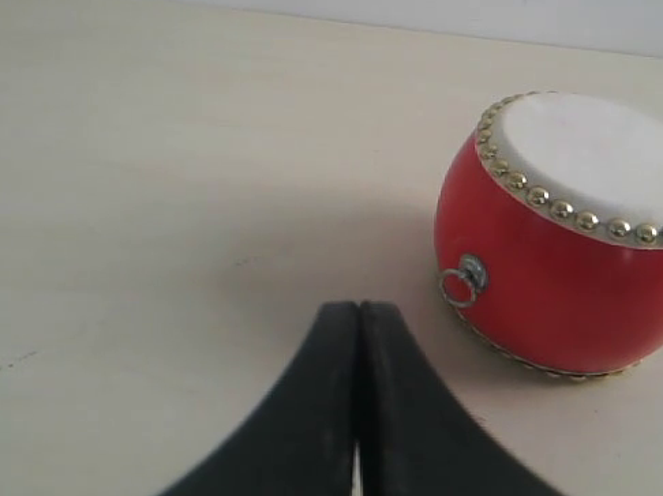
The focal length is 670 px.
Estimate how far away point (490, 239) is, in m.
0.311
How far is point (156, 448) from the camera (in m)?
0.282
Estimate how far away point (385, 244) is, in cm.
40.8
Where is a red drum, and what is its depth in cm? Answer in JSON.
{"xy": [585, 236], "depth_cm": 28.3}
